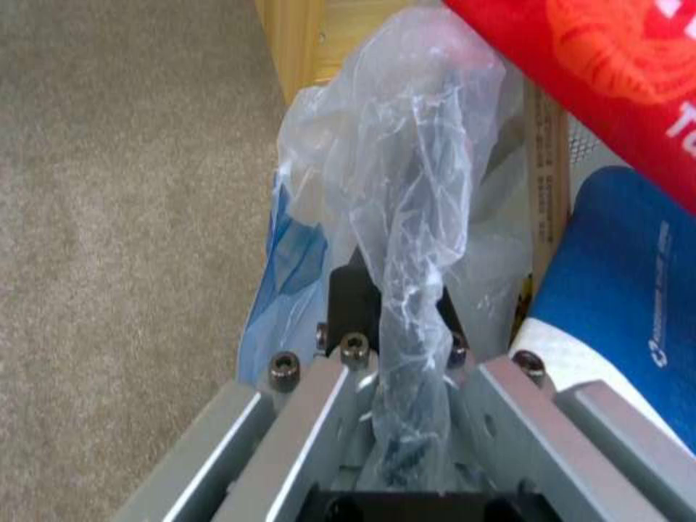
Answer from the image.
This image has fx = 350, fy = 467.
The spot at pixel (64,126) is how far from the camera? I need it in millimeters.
Close to 411 mm.

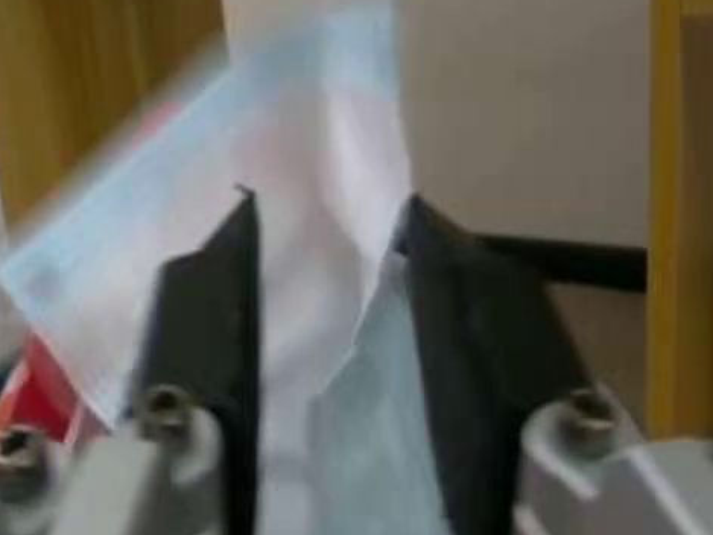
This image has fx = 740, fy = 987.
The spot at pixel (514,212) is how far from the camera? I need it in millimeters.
Close to 1101 mm.

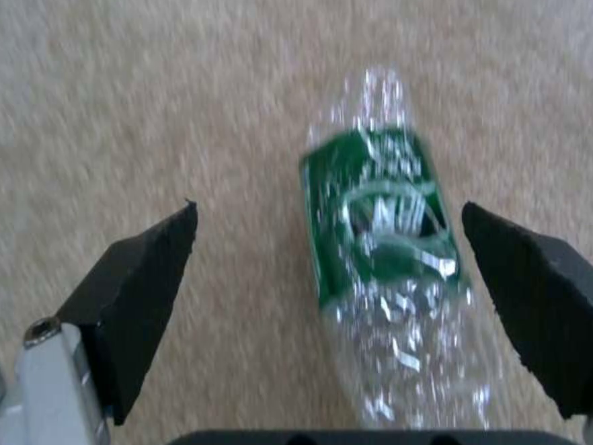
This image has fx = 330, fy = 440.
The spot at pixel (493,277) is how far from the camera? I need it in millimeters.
Close to 105 mm.

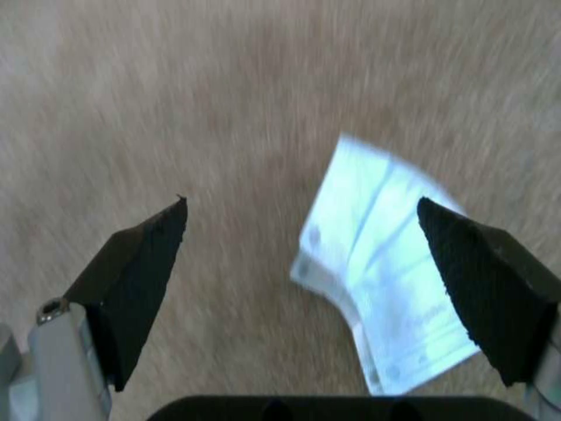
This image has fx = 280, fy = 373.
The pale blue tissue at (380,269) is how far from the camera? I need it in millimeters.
Close to 169 mm.

